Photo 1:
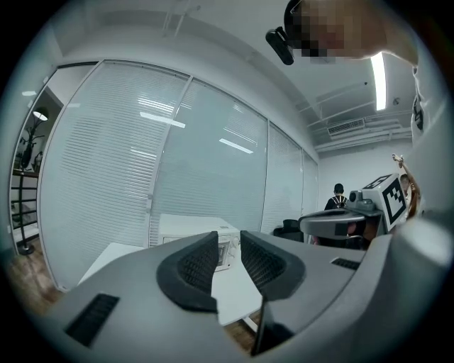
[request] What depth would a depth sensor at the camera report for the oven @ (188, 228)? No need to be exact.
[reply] I'd estimate 0.5 metres.
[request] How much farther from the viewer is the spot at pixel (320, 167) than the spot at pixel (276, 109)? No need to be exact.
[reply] My estimate is 0.9 metres.
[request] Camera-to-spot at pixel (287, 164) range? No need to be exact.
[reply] 1.5 metres from the camera.
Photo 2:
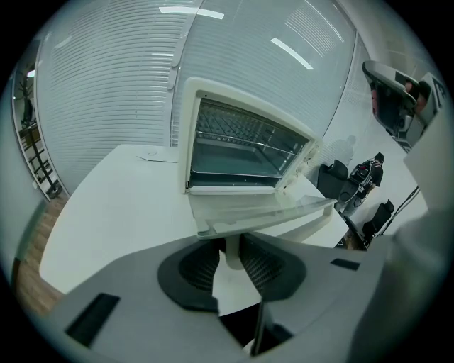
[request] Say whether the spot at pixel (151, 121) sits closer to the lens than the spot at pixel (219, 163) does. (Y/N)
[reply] N.
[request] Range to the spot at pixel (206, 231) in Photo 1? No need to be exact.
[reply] Depth: 0.5 metres.
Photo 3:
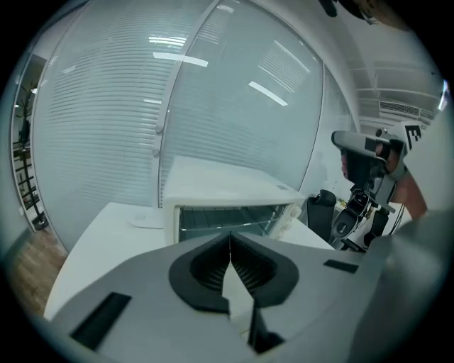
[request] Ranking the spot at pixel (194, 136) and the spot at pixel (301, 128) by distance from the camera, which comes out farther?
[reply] the spot at pixel (301, 128)
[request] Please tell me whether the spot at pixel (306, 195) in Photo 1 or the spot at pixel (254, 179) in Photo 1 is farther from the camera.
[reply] My answer is the spot at pixel (306, 195) in Photo 1.
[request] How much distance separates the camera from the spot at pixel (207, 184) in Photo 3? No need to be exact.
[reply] The depth is 0.2 metres.
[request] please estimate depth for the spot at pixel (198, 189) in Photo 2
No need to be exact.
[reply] 0.3 metres, roughly.
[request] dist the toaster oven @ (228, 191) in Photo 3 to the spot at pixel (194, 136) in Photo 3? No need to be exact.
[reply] Straight line: 0.4 metres.
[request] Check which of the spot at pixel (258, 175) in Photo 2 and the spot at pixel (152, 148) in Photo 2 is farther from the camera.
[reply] My answer is the spot at pixel (152, 148) in Photo 2.
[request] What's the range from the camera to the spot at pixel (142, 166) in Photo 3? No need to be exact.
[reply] It's roughly 0.4 metres from the lens.
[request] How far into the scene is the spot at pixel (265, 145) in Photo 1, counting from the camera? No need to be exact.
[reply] Roughly 1.2 metres.
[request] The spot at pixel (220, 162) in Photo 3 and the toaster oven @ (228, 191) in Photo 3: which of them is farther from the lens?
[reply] I'd go with the spot at pixel (220, 162) in Photo 3.
